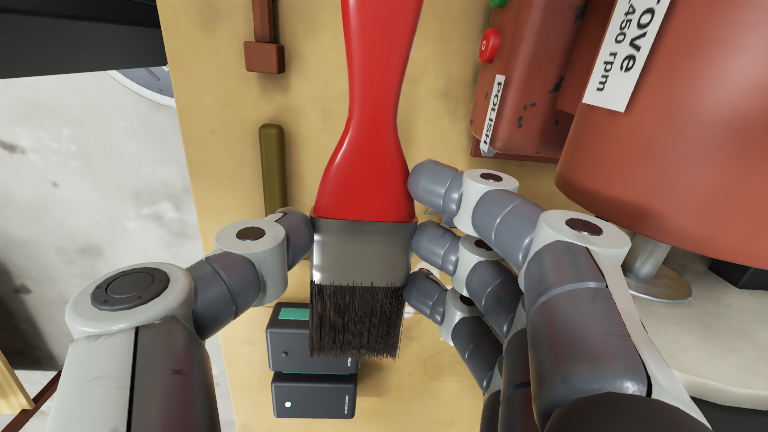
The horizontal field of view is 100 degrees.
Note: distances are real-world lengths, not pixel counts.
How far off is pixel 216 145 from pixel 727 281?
374 millimetres

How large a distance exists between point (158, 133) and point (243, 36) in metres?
1.124

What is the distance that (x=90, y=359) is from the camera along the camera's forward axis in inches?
2.79

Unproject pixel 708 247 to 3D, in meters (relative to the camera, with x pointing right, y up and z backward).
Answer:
(0.122, -0.012, -0.121)

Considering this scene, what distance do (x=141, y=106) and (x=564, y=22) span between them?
131.0cm

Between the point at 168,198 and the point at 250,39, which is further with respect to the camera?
the point at 168,198

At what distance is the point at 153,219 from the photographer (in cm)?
127.8

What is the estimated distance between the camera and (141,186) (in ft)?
3.981

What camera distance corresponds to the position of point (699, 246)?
12.3cm

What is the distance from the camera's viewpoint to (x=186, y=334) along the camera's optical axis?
0.084 metres

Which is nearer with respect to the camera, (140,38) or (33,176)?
(140,38)

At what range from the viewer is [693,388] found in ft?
0.415

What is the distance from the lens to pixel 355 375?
38.4 centimetres

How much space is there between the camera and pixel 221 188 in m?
0.302

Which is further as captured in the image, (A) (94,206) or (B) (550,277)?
(A) (94,206)

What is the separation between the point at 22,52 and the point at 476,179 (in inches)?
24.65

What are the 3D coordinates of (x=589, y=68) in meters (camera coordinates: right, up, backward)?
(0.114, 0.082, -0.180)

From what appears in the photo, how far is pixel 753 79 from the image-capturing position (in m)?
0.102

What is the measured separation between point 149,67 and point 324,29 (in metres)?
0.711

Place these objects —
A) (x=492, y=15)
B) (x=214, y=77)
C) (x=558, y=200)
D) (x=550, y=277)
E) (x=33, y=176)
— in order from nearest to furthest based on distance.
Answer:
1. (x=550, y=277)
2. (x=492, y=15)
3. (x=214, y=77)
4. (x=558, y=200)
5. (x=33, y=176)

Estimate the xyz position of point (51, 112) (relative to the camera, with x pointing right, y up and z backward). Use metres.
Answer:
(-1.115, 0.347, -1.083)

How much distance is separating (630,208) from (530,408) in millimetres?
102

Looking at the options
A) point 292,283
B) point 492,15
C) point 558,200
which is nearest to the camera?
point 492,15
